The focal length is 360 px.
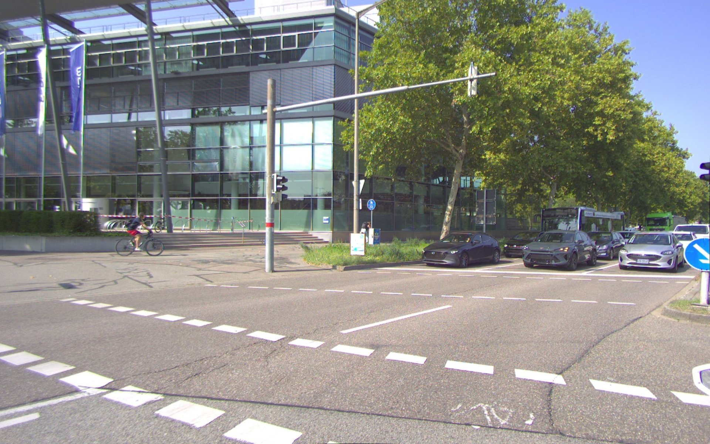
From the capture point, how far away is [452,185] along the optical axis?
2130 cm

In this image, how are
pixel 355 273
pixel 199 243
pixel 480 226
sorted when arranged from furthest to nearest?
1. pixel 480 226
2. pixel 199 243
3. pixel 355 273

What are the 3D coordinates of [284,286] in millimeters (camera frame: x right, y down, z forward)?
(-1847, 1502, 9163)

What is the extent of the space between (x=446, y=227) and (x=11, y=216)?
73.8 feet

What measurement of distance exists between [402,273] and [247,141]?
69.1 feet

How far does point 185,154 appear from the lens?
1433 inches

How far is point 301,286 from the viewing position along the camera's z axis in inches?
363

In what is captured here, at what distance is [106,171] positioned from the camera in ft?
102

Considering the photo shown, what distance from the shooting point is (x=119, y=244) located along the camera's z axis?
15.3m

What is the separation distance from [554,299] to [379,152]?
1639cm

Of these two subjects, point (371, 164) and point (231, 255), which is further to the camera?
point (371, 164)

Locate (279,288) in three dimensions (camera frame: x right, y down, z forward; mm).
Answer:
(-1943, 1510, 9044)

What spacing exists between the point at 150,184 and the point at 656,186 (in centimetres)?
5282

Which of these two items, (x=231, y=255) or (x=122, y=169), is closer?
(x=231, y=255)

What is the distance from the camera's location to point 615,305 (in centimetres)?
722

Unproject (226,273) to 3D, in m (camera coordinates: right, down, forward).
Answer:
(-4.06, 1.45, 11.28)

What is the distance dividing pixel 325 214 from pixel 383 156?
22.2 feet

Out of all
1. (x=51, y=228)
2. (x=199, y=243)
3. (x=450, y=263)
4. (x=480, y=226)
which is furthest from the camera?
(x=480, y=226)

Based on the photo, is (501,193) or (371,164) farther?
(501,193)

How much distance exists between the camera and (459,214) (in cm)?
5522

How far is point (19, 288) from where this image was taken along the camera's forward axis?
8315mm

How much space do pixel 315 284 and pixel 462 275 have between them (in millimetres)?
4832

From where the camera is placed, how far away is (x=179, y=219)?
25.9m
